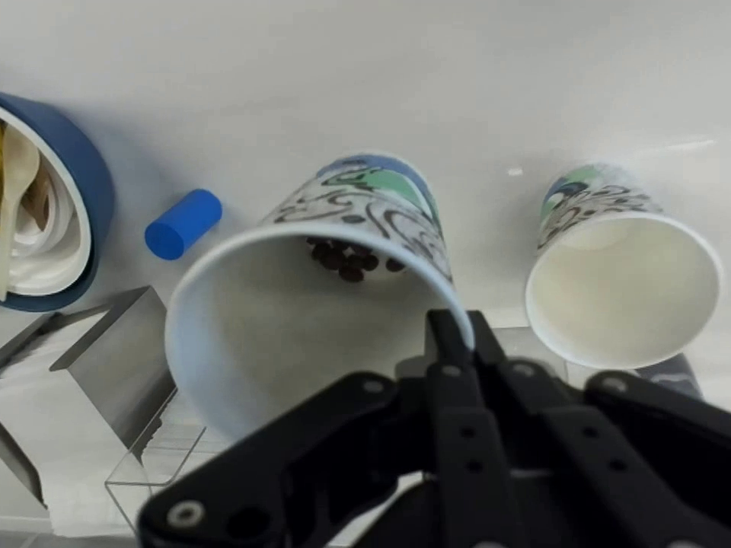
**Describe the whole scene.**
A black gripper holds the rim of a patterned paper cup with small dark brown pieces inside, above a white surface. A second paper cup is to the right, while a blue cylinder, a blue container with utensils and a metal holder with white napkins or paper are to the left.

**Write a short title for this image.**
Gripper Holding a Patterned Paper Cup

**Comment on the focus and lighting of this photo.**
The photo is somewhat soft, with fairly even light and a few glossy reflections on the white surface.

**Teleop here, how wide is the blue cylinder at pixel (183, 223) so I can set the jaws? Reply in plain English.**
In reality, the blue cylinder at pixel (183, 223) is 1.1 in wide.

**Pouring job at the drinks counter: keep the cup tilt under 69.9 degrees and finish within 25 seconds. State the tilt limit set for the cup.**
The cup tilt must stay under 69.9 degrees.

